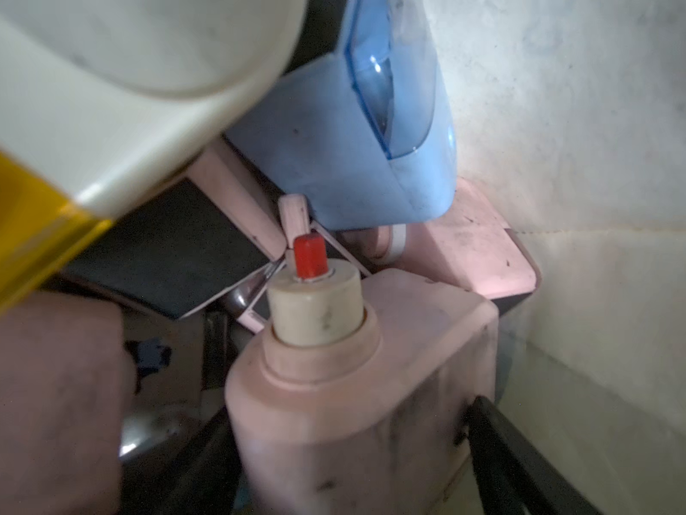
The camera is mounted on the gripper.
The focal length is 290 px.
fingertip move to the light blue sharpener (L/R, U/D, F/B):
1cm right, 7cm up and 4cm forward
